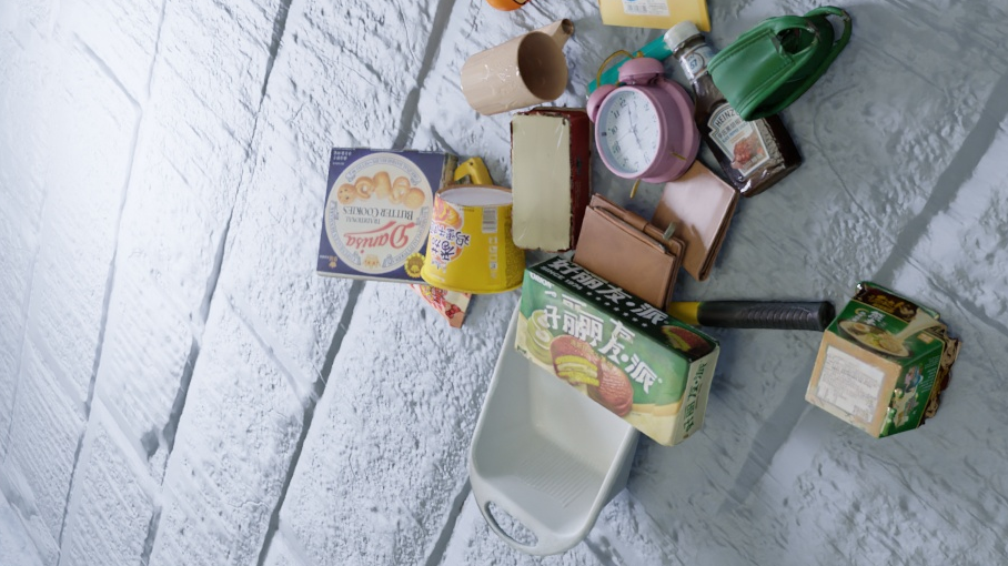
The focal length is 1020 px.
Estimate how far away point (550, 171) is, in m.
1.18
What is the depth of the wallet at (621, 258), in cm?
114.9
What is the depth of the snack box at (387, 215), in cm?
139.1
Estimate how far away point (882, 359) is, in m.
0.92
